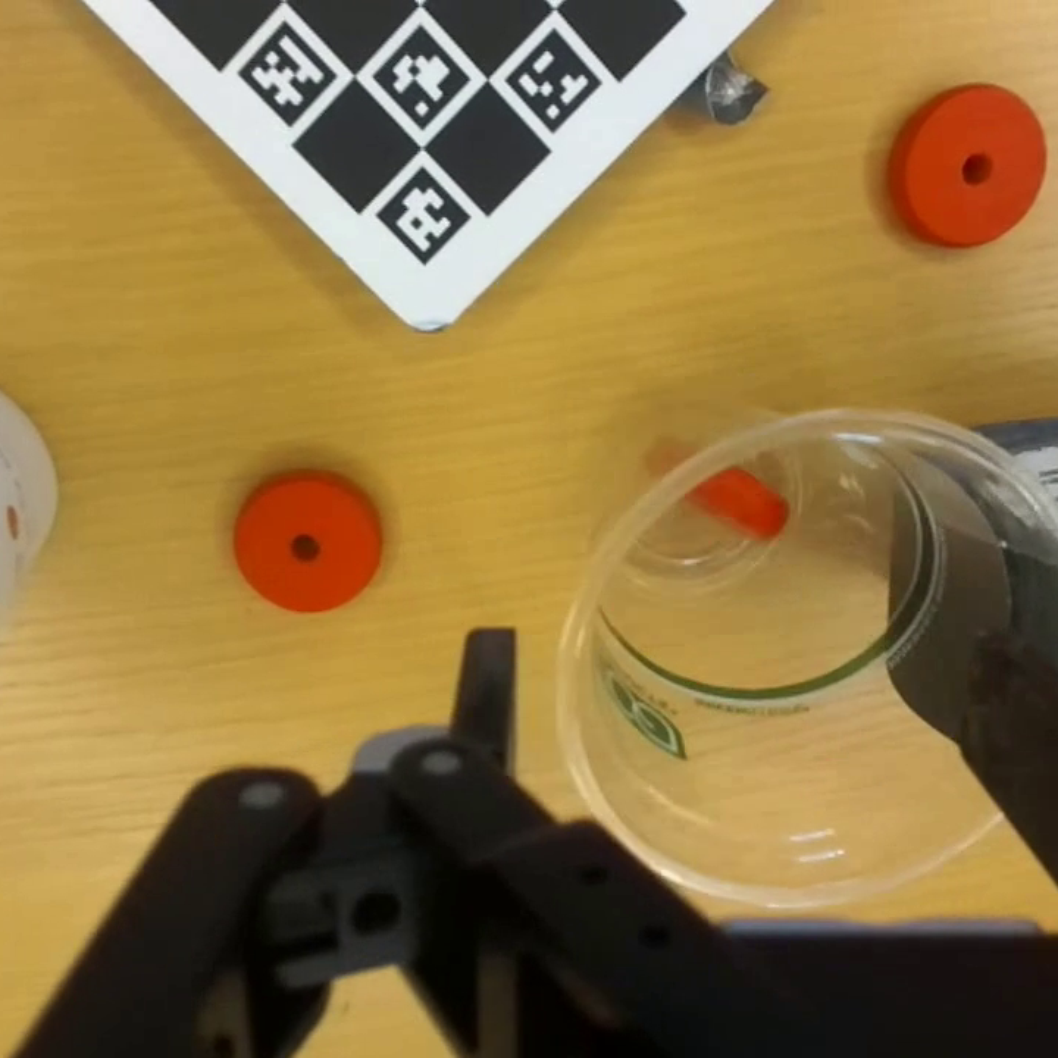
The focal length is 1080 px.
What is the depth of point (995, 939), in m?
0.096
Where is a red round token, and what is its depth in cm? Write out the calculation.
Location: (972, 141)
Opposite edges: (967, 85), (967, 246)
Span in pixels = 246 - 85 = 161 px
Actual span ~ 3.6 cm
Distance from the camera = focal length * actual span / span in pixels = 1080 * 3.6 / 161 = 24.1 cm
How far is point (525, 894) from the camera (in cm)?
9.1
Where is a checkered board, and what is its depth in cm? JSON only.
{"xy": [429, 119], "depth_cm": 23.2}
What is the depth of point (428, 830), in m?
0.109
